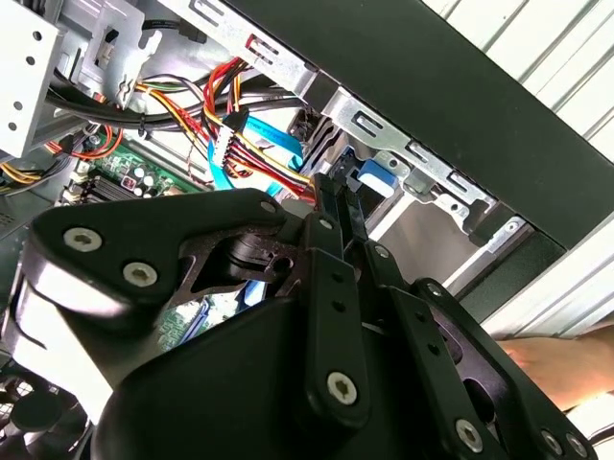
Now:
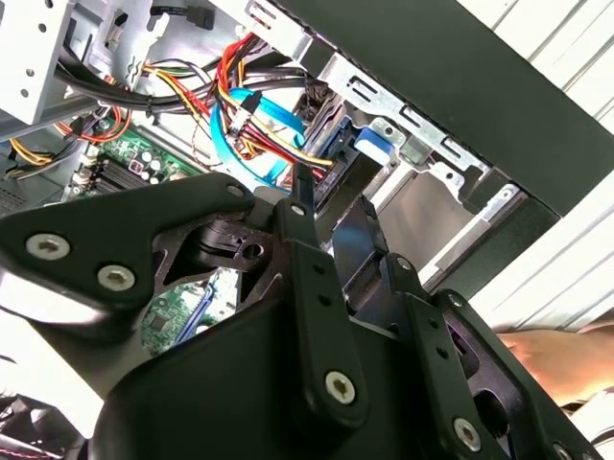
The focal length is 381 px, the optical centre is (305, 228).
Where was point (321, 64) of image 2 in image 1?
[325, 99]
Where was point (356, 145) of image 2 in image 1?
[359, 177]
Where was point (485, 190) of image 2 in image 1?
[491, 222]
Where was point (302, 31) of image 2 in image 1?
[304, 65]
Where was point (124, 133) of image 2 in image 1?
[116, 149]
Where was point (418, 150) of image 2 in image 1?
[422, 181]
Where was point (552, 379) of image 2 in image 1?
[550, 387]
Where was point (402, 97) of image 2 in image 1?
[408, 133]
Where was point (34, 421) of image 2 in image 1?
[27, 444]
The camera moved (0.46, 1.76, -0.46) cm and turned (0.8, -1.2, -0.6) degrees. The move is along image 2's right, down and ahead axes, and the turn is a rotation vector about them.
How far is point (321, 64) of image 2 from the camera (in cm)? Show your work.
Match in image 1: (325, 99)
Lens distortion: small
Without the rotation = (325, 99) rotated by (-0.8, 1.2, 0.6) degrees = (334, 105)
Disparity in y = 105 - 64 = 41 px
Pixels from centre = 105 - 228 = -123 px
Depth = (focal length * move down - pixels from centre * move ahead) / disparity = (381 * 1.76 - (-123) * (-0.46)) / 41 = (670.56 - 56.58) / 41 = 613.98 / 41 = 15.0 cm
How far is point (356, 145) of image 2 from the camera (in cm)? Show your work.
Match in image 1: (359, 177)
Lens distortion: small
Without the rotation = (359, 177) rotated by (-0.8, 1.2, 0.6) degrees = (368, 183)
Disparity in y = 183 - 145 = 38 px
Pixels from centre = 183 - 228 = -45 px
Depth = (focal length * move down - pixels from centre * move ahead) / disparity = (381 * 1.76 - (-45) * (-0.46)) / 38 = (670.56 - 20.7) / 38 = 649.86 / 38 = 17.1 cm
